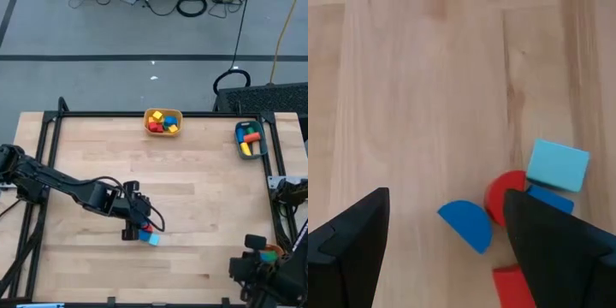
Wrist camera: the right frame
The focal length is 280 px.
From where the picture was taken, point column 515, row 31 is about 23.9 cm away.
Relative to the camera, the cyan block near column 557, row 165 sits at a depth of 19.9 cm.
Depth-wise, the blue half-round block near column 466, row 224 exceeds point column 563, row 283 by 10.4 cm.
